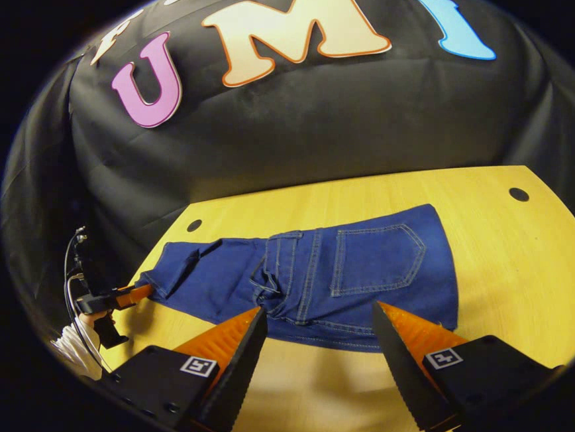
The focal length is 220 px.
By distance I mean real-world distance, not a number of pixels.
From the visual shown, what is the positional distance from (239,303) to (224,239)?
0.626ft

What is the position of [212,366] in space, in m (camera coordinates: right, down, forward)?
(-0.037, 0.075, 0.067)

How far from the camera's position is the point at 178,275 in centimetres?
41.1

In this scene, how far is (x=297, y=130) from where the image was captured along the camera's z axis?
437 mm

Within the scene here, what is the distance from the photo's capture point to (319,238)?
0.326 m

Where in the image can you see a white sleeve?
(75, 346)

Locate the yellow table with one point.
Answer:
[522, 260]

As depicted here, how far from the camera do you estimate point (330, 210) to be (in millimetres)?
451

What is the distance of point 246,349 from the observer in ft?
0.313

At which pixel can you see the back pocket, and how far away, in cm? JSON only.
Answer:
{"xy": [377, 267], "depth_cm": 25.3}

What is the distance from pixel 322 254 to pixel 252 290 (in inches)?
5.59

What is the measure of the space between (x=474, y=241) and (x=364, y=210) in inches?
9.26

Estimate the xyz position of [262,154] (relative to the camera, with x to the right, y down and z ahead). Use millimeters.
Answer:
(-64, -171, 500)

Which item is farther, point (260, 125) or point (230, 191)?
point (230, 191)

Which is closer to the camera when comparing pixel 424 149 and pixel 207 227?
pixel 424 149

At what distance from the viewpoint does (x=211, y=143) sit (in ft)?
1.605

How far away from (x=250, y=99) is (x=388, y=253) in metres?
0.434

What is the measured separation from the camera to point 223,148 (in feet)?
1.634

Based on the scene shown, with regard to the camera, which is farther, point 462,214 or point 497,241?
point 462,214

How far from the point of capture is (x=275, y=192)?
58.1 centimetres
